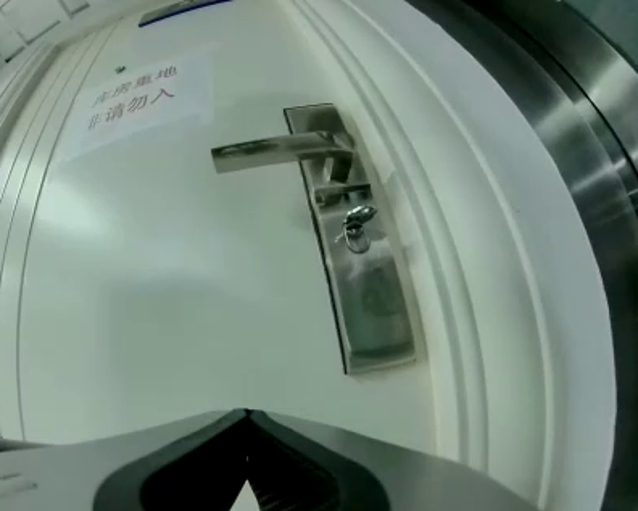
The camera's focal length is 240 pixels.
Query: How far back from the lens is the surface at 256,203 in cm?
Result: Its depth is about 26.4 cm.
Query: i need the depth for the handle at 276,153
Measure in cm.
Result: Estimated at 21.0 cm.
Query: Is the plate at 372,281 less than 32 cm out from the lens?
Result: yes
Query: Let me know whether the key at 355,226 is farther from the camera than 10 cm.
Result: yes
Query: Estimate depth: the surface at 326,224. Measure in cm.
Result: Its depth is about 25.0 cm.
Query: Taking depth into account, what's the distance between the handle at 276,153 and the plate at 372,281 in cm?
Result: Close to 14.6 cm.
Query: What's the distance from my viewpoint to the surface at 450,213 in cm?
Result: About 23.6 cm.
